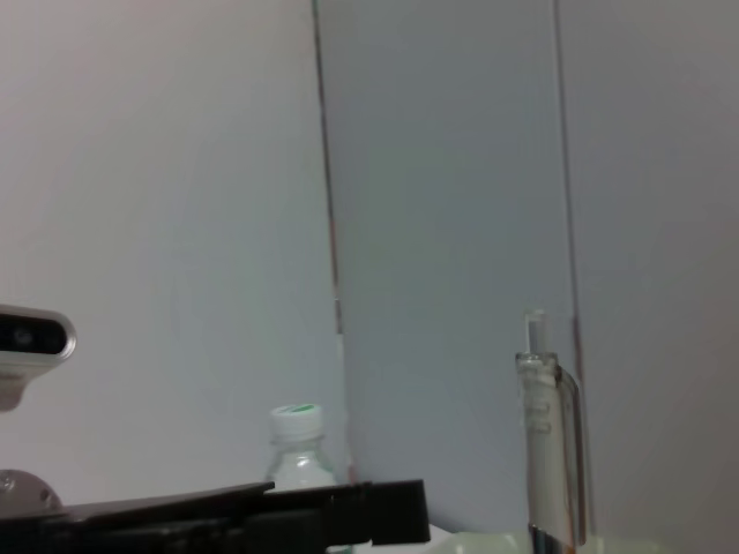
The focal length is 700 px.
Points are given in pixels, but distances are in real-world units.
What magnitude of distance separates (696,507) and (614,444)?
6.9cm

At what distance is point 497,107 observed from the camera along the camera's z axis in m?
0.597

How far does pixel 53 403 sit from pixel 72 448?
0.051 meters

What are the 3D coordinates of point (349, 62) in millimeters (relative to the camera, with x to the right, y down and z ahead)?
(-32, -249, 808)

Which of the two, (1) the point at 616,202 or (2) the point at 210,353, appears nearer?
(1) the point at 616,202

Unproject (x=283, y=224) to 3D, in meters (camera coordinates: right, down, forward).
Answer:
(-0.113, -0.066, 0.843)

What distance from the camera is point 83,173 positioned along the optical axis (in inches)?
28.90

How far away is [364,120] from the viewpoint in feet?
2.593

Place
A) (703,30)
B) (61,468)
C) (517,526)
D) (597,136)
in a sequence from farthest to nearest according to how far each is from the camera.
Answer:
1. (61,468)
2. (517,526)
3. (597,136)
4. (703,30)

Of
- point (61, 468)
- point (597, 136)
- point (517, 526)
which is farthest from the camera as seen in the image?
point (61, 468)

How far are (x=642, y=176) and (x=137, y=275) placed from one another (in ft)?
1.724

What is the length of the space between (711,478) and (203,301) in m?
0.545

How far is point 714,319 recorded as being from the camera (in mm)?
438

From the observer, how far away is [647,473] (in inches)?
19.31

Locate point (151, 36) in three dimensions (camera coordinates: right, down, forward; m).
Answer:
(-0.245, -0.264, 0.768)

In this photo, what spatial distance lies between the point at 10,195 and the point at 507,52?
498 millimetres

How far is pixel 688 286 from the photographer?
452mm

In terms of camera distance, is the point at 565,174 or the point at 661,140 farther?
the point at 565,174

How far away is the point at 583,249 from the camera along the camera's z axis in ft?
1.722

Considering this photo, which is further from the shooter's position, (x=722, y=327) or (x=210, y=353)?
(x=210, y=353)

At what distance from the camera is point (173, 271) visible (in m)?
0.778

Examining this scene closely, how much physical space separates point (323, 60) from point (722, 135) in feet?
1.789

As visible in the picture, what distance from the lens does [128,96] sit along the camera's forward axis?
0.756 meters
